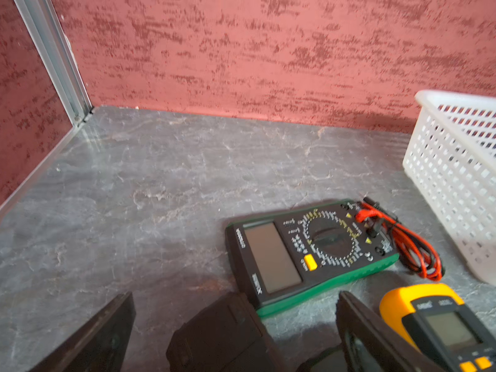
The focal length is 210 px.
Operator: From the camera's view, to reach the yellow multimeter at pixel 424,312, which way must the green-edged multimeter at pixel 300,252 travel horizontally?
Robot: Right
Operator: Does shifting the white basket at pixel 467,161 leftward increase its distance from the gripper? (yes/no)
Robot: No
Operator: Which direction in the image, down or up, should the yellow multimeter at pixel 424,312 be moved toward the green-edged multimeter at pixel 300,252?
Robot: Up
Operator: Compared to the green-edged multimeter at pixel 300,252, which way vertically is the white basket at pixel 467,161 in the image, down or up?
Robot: Up
